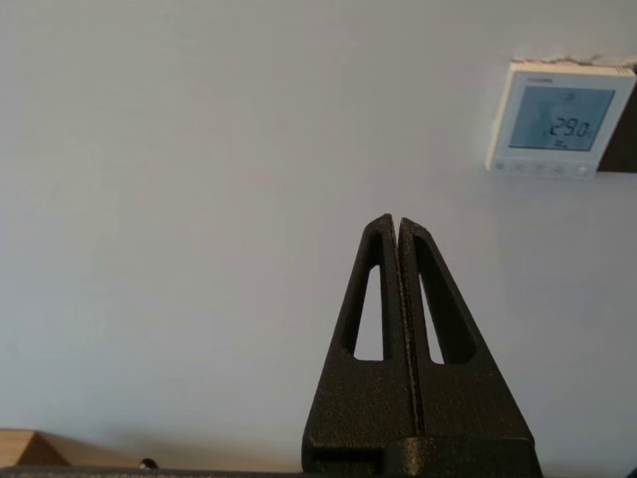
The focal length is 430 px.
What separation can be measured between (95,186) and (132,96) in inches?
4.04

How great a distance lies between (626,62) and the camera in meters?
0.282

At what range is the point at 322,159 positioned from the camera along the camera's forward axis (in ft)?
1.188

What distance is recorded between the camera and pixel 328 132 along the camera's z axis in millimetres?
346

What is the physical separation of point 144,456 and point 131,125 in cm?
62.3

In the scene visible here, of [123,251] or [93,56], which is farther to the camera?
[123,251]

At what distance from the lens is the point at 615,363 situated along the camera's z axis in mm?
490

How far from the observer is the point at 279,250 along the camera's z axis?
432mm

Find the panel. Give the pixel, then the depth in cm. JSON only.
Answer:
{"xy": [556, 119], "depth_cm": 31.1}

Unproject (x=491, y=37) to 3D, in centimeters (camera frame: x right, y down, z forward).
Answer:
(11.9, -13.8, 28.5)

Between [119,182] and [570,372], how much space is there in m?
0.549

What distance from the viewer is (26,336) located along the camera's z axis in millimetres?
561

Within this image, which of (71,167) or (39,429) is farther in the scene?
(39,429)

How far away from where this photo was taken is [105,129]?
367 millimetres

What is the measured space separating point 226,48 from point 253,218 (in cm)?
15.0

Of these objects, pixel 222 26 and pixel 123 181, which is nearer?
pixel 222 26

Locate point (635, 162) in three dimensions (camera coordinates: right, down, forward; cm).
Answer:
(25.6, -6.2, 32.3)

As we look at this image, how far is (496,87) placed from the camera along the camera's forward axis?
1.002 ft
